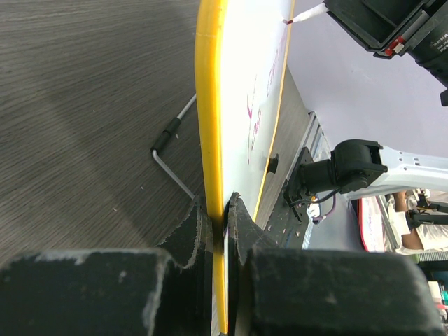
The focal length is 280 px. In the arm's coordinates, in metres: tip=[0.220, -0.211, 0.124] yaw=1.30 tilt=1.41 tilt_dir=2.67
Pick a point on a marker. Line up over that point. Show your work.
Marker: at (310, 14)
Spot straight below the gripper: (107, 232)
Gap right in the image ≈ 0.110 m
Gap up in the image ≈ 0.239 m
Image right, in the arm's axes = (cos(yaw), sin(yaw)) = (cos(1.30), sin(1.30)) = (0.267, 0.964)
Image up, in the arm's axes = (-sin(yaw), cos(yaw)) = (-0.964, 0.267)
Move = gap right * image right + gap up * image up = 0.110 * (0.267, 0.964) + 0.239 * (-0.964, 0.267) = (-0.201, 0.170) m
Goal = tip + move = (0.220, -0.211) + (-0.201, 0.170) = (0.019, -0.041) m
Length of the move = sqrt((-0.201)^2 + 0.170^2) = 0.263 m
Already lined up (within 0.02 m)? 0.263 >= 0.02, so no
